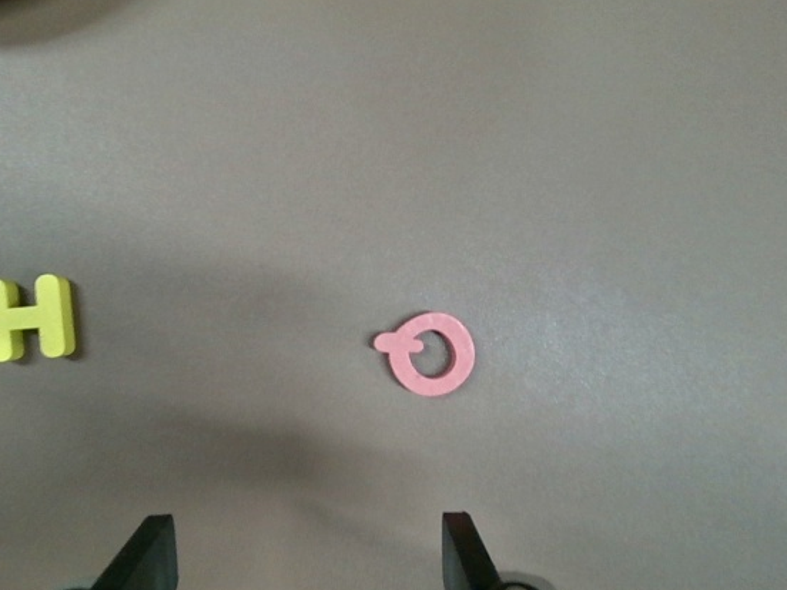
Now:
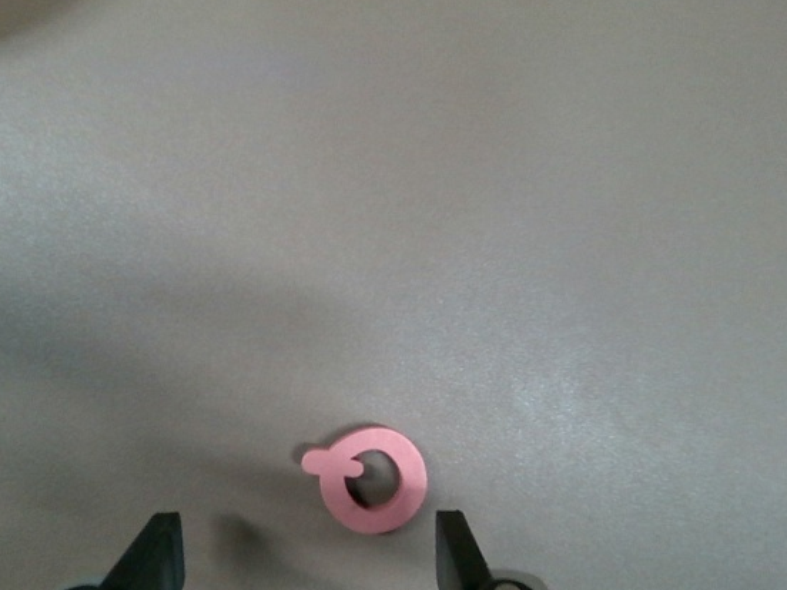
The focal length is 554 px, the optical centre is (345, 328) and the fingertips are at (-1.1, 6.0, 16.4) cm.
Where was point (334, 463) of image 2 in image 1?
[400, 342]
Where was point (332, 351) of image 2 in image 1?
[391, 255]
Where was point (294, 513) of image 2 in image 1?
[369, 383]
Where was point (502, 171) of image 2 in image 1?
[521, 96]
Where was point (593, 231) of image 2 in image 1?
[601, 140]
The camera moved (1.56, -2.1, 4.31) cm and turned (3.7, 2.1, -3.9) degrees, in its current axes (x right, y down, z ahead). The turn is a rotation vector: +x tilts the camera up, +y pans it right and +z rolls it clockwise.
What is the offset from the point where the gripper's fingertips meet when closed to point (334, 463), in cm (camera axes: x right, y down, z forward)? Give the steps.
Match in image 1: (400, 342)
Lens distortion: small
Without the rotation = (400, 342) rotated by (-3.7, -2.1, 3.9) degrees = (377, 381)
Parallax in y = 381 - 463 = -82 px
Pixels from centre = 381 - 328 = 53 px
Depth = (focal length × move down - pixels from centre × move ahead) / parallax = (554 × (-2.1) - 53 × 4.31) / (-82) = (-1163.4 - 228.43) / (-82) = -1391.83 / (-82) = 17.0 cm
Right of the camera = (x - centre x) × depth / focal length = (334 - 345) × 17.0 / 554 = -0.3 cm
Down from the camera = (y - centre y) × depth / focal length = (463 - 328) × 17.0 / 554 = 4.1 cm
From the fingertips = (right, down, depth) - fingertips = (-0.3, 4.1, 17.0) - (-1.1, 6.0, 16.4) = (0.8, -1.9, 0.6) cm
Between the fingers? maybe
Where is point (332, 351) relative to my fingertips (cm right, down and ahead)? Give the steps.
Match in image 1: (391, 255)
Lens distortion: small
Without the rotation = (391, 255) rotated by (-3.7, -2.1, 3.9) degrees = (374, 294)
Parallax in y = 294 - 351 = -57 px
Pixels from centre = 294 - 328 = -34 px
Depth = (focal length × move down - pixels from centre × move ahead) / parallax = (554 × (-2.1) - (-34) × 4.31) / (-57) = (-1163.4 - (-146.54)) / (-57) = -1016.86 / (-57) = 17.8 cm
Right of the camera = (x - centre x) × depth / focal length = (332 - 345) × 17.8 / 554 = -0.4 cm
Down from the camera = (y - centre y) × depth / focal length = (351 - 328) × 17.8 / 554 = 0.7 cm
From the fingertips = (right, down, depth) - fingertips = (-0.4, 0.7, 17.8) - (-1.1, 6.0, 16.4) = (0.7, -5.3, 1.4) cm
Between the fingers? no
